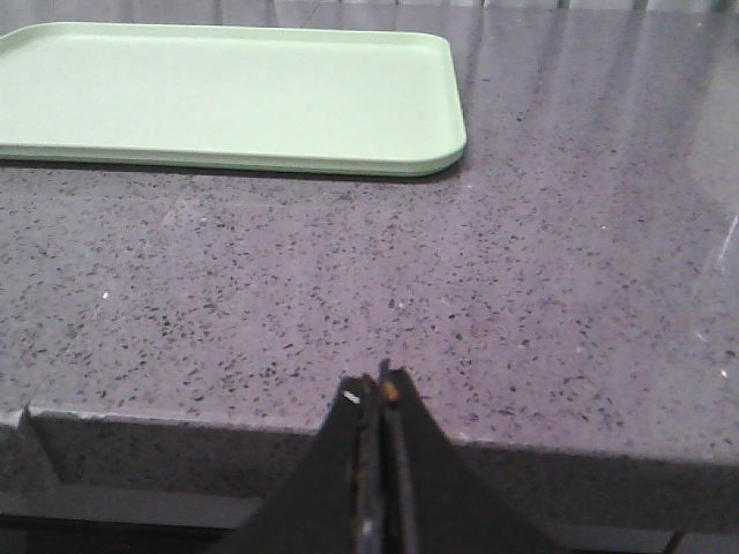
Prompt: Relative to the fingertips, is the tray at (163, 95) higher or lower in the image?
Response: Higher

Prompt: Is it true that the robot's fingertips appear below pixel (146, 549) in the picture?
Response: No

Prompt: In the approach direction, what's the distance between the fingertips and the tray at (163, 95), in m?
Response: 0.313 m

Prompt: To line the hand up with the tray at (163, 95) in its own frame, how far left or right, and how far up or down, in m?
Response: Left 0.145 m, up 0.041 m

